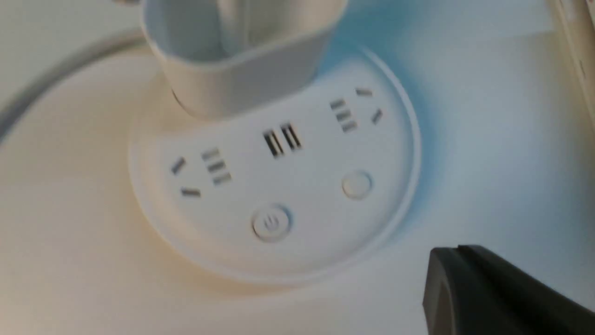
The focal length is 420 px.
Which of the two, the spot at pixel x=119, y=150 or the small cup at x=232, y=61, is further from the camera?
the spot at pixel x=119, y=150
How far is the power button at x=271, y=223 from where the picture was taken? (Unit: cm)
18 centimeters
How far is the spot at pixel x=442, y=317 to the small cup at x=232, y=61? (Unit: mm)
95 millimeters
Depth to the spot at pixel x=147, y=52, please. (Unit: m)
0.22 meters
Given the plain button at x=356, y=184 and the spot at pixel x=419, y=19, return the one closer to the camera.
the plain button at x=356, y=184
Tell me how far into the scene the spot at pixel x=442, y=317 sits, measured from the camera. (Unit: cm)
10 centimeters
